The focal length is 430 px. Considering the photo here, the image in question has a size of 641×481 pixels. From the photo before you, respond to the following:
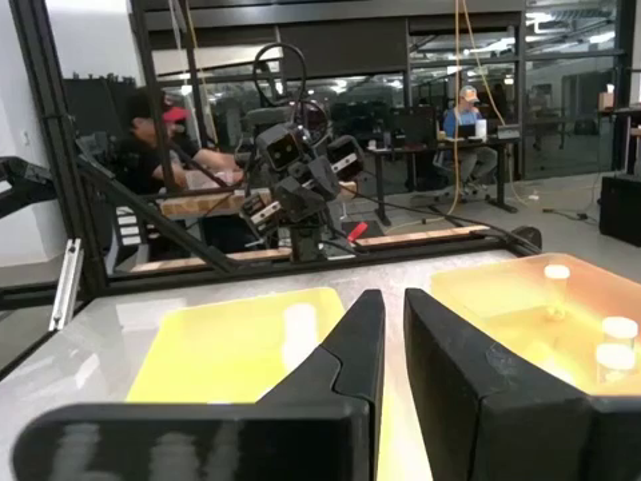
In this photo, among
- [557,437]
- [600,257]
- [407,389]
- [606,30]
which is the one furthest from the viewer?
[606,30]

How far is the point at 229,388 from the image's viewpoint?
454 millimetres

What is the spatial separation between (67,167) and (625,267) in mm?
3089

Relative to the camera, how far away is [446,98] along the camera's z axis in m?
4.381

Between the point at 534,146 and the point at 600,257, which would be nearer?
the point at 600,257

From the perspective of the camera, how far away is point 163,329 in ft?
1.518

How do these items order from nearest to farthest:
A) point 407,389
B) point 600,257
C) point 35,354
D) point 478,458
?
1. point 478,458
2. point 407,389
3. point 35,354
4. point 600,257

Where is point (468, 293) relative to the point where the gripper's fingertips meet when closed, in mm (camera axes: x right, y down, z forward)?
(159, 47, 407)

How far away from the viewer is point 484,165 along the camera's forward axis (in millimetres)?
4083

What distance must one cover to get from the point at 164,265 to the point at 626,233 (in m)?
3.455

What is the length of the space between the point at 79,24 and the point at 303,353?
162.18 inches

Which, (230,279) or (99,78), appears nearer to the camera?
(230,279)

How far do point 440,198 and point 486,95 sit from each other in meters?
1.152

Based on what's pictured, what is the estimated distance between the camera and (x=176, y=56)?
3.855m

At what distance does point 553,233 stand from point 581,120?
1840 mm

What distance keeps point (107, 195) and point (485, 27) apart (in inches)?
178.46

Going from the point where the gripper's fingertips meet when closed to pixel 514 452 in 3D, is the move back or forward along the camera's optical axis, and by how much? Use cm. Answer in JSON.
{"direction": "back", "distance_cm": 5.8}

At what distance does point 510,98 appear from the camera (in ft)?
14.367

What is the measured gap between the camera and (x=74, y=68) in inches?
144.47

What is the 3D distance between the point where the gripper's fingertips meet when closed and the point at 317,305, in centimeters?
40.5

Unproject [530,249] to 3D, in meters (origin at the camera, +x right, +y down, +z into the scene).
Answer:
(0.363, 0.015, 0.717)

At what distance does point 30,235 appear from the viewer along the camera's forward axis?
3.706m

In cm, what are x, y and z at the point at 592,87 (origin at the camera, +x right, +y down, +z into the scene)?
(291.1, -164.1, 435.1)

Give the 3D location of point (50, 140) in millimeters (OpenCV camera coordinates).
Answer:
(-426, -158, 723)

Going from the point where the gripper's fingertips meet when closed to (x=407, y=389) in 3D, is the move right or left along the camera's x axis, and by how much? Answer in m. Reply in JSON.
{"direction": "right", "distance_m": 0.064}

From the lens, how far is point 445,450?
7.8cm

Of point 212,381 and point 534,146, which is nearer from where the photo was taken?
point 212,381
